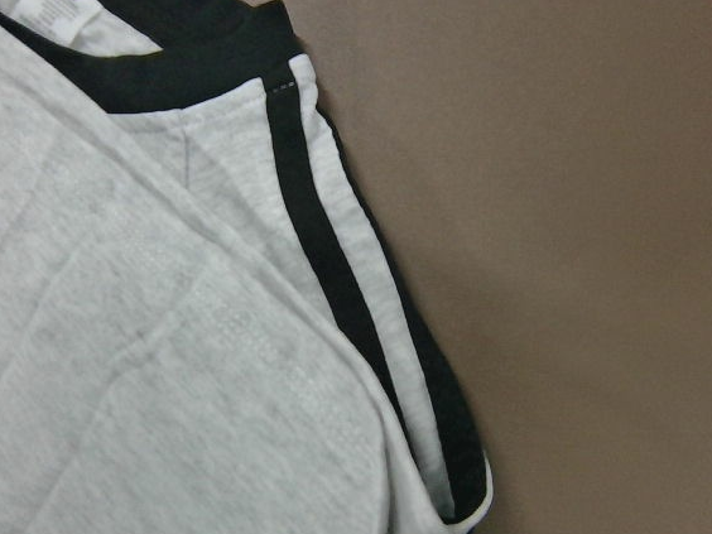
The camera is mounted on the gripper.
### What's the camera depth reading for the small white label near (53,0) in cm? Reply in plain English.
It's 21.3cm away.

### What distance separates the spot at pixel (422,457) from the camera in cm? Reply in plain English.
Roughly 17.9cm from the viewpoint.

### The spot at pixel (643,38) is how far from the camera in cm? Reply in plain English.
The depth is 18.3cm.

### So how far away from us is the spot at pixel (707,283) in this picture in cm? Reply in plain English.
It's roughly 17.4cm from the lens.

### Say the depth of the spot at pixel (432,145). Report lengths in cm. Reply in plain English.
19.0cm from the camera.

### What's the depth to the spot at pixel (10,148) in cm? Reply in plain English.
About 20.6cm.

